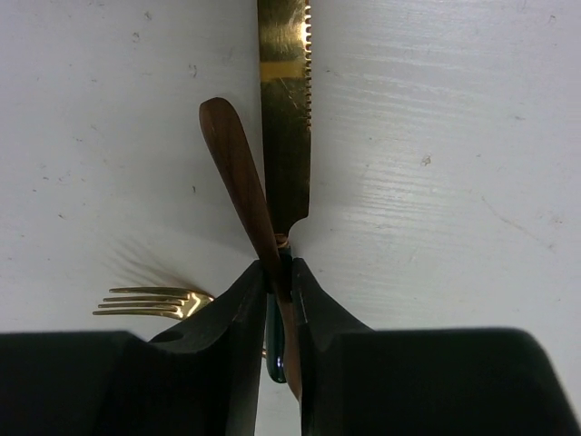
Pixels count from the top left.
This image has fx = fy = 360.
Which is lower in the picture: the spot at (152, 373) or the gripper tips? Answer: The spot at (152, 373)
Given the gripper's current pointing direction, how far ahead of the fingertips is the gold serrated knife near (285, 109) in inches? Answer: 0.7 inches
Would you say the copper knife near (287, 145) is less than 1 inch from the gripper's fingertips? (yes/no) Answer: No
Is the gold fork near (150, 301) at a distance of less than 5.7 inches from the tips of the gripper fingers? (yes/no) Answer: Yes
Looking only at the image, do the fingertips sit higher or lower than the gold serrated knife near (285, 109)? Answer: Lower
